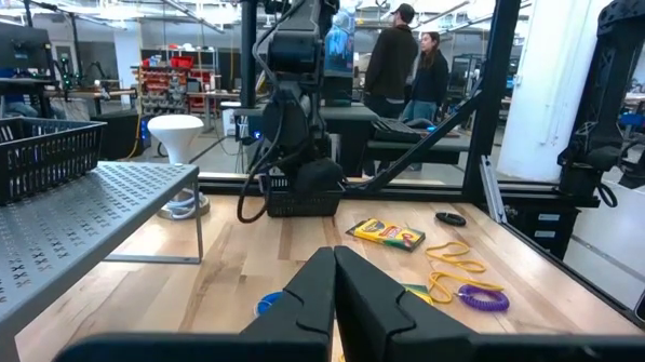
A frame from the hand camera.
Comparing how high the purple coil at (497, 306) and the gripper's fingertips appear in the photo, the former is lower.
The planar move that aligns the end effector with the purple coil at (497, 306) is 216 mm right and 200 mm down.
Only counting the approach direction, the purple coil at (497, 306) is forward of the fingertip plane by 241 mm.
